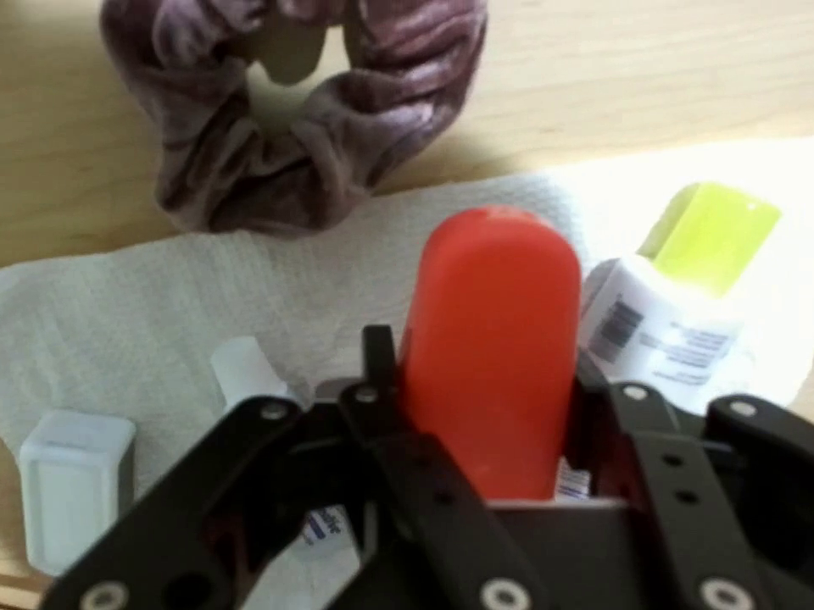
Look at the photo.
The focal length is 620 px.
### Nudging the white paper @ <85, 333> so it sits further from the image's vertical centre line means moving it which way, right or left? Format: JSON
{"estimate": "left"}

### Poking the yellow-green cap @ <714, 225> so it moves toward the image's vertical centre line: left or right side? Format: JSON
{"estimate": "right"}

### Suppose the scrunchie gets nudged to the left in the picture; would it end up more centred? Format: JSON
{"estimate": "no"}

### Starting at the yellow-green cap @ <714, 225> and applying the offset to the scrunchie twice, on which side of the scrunchie do you land, right or left? Format: JSON
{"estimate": "left"}

